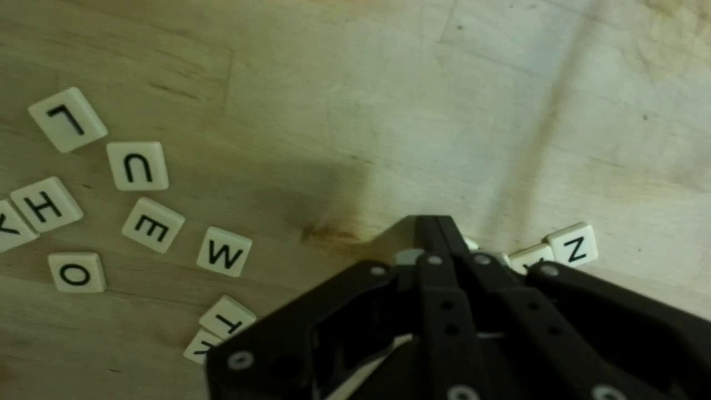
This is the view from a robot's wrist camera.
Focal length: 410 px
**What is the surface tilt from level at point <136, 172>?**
2°.

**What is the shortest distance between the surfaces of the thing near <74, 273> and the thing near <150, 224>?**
1.7 centimetres.

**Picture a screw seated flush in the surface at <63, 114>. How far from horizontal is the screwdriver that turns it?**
86°.

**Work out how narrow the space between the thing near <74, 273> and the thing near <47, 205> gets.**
1.2 centimetres.

